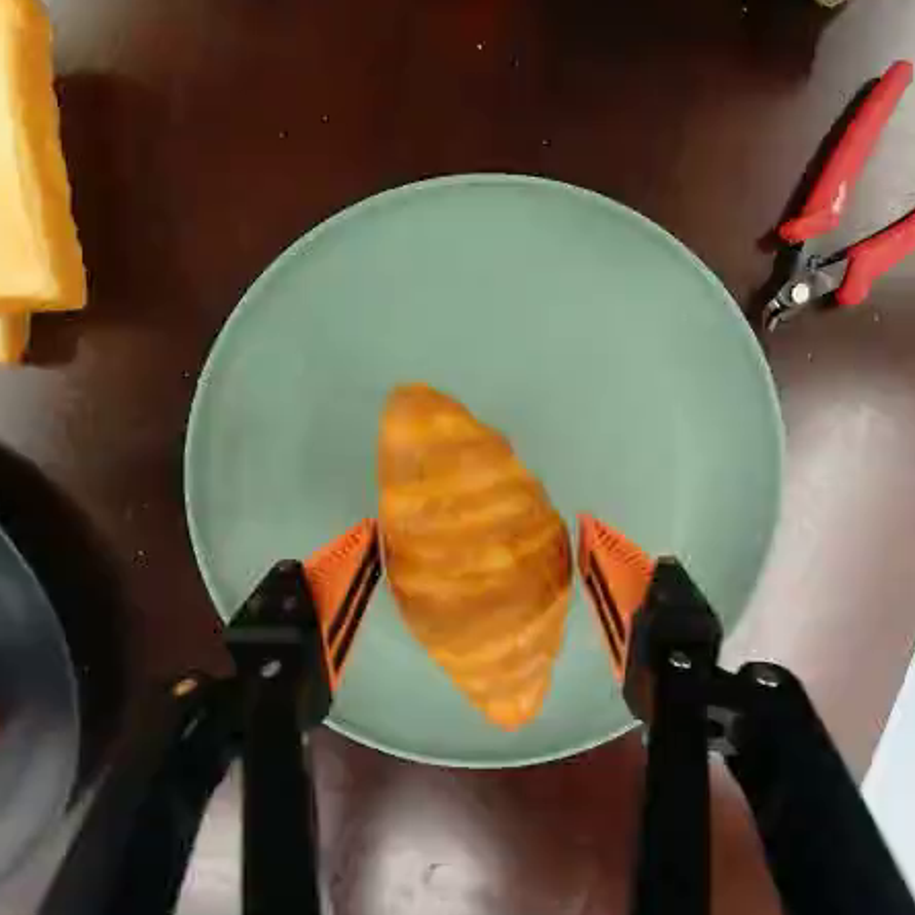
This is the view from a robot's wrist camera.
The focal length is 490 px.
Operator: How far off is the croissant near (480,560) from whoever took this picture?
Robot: 0.156 metres
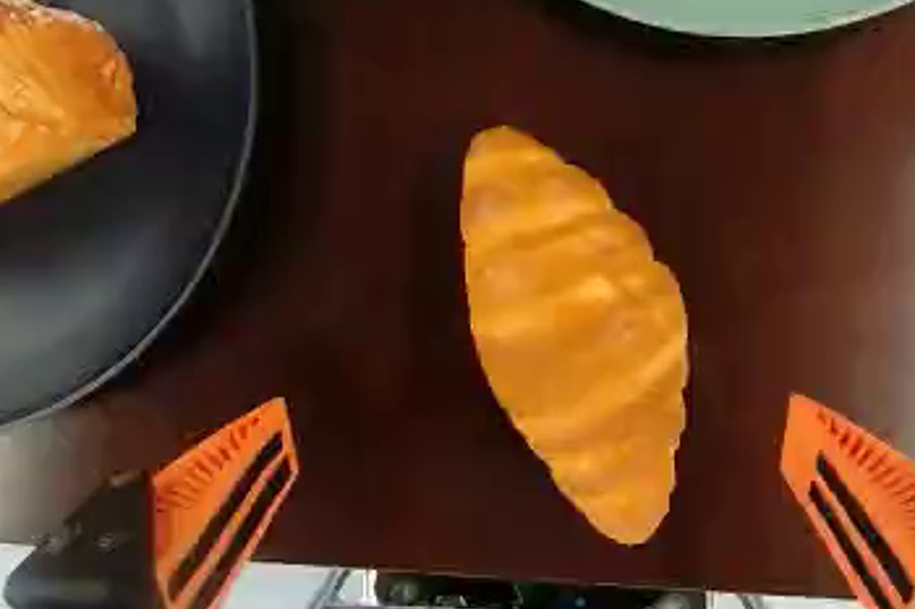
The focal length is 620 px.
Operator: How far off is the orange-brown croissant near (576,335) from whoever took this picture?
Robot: 0.184 metres
